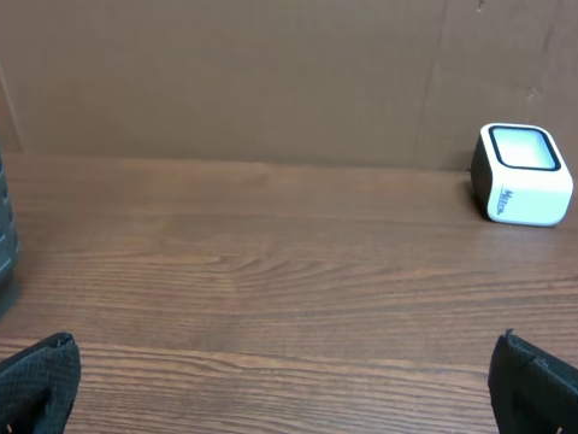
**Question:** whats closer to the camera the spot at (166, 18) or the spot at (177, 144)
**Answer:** spot at (166, 18)

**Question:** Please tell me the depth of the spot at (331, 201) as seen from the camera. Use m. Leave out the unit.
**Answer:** 0.513

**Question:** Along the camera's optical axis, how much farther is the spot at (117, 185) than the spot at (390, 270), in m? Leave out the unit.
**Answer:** 0.142

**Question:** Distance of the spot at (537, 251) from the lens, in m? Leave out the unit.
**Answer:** 0.430

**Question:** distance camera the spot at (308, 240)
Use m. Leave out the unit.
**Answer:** 0.433

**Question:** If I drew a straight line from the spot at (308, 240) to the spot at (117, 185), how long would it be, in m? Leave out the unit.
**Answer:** 0.288

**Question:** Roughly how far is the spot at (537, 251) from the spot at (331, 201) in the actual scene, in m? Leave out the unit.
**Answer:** 0.238

